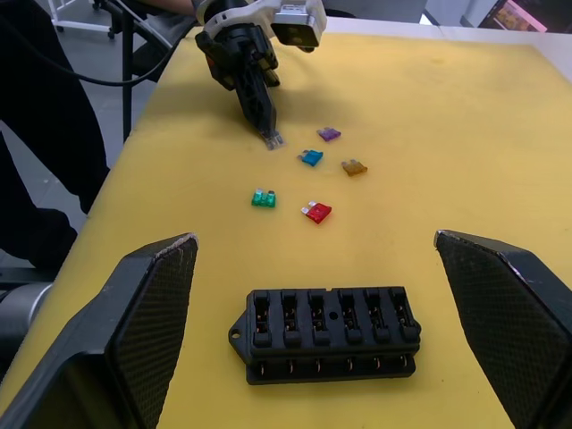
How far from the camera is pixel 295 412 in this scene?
17.6 centimetres

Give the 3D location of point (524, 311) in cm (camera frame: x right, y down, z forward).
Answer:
(4.6, 1.9, 6.6)

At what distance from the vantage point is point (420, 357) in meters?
0.199

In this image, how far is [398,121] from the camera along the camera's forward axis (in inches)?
14.17

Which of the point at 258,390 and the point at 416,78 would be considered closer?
the point at 258,390

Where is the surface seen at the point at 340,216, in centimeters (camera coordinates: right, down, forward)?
(4.1, 0.2, 26.8)

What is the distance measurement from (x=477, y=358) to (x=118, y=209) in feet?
0.799

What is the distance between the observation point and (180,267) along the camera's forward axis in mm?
90

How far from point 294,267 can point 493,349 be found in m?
0.163

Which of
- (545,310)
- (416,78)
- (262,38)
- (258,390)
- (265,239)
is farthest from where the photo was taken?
(416,78)

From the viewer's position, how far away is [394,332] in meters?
0.180

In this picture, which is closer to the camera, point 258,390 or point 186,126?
point 258,390

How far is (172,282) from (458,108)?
0.397 meters

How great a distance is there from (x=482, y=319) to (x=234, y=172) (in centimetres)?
23.6

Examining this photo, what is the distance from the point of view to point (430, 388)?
0.617ft

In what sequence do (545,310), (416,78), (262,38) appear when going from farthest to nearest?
(416,78)
(262,38)
(545,310)

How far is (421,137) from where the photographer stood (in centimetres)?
34.4

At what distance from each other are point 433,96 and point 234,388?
1.219ft

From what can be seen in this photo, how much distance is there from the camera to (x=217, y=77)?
0.343 m

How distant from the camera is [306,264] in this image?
23.6cm

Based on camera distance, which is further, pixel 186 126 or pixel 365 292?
pixel 186 126

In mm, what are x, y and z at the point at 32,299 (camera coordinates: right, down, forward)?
(-215, 73, 293)
